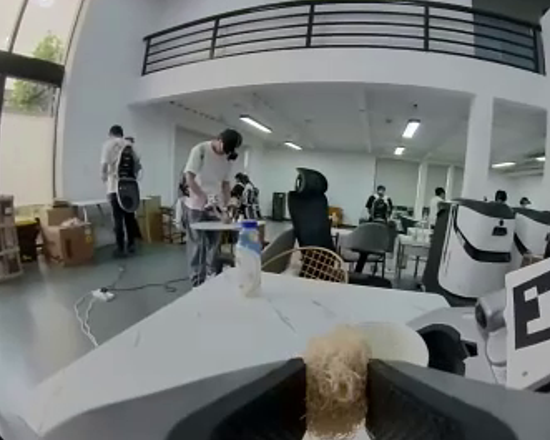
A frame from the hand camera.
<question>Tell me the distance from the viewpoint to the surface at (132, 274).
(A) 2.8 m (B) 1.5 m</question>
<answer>A</answer>
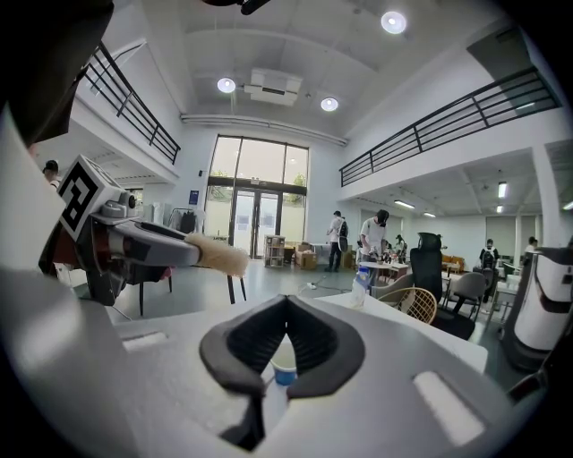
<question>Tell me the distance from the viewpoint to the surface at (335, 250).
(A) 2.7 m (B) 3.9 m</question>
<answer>B</answer>
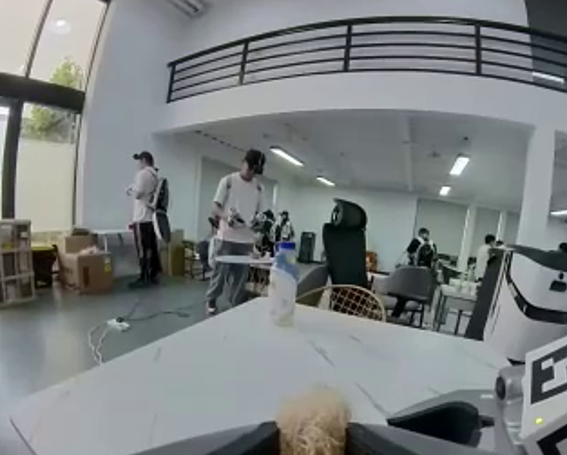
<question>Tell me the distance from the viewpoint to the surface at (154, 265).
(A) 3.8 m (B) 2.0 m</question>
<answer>A</answer>
